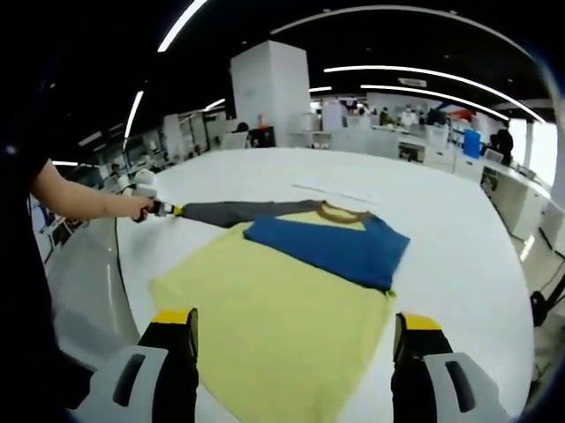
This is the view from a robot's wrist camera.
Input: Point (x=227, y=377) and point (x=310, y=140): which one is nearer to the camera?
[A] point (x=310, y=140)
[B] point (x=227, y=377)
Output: B
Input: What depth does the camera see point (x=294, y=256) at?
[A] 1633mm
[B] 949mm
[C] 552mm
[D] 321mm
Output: D
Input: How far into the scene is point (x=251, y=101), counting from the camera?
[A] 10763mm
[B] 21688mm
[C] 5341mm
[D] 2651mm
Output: D
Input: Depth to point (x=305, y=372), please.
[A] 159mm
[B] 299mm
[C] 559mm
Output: A
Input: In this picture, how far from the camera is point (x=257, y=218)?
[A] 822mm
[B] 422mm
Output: B
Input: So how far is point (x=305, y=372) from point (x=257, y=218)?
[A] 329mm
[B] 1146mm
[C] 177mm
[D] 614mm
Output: A
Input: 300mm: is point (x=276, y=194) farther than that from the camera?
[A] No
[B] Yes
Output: B
